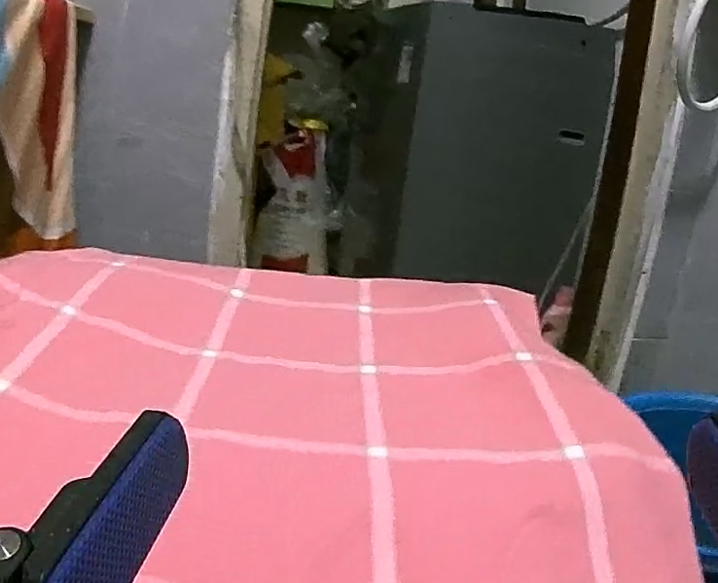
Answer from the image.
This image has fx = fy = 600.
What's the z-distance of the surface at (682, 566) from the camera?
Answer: 25.5 centimetres from the camera.
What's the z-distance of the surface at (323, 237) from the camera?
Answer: 186.2 centimetres from the camera.
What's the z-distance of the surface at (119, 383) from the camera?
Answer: 33.0 centimetres from the camera.
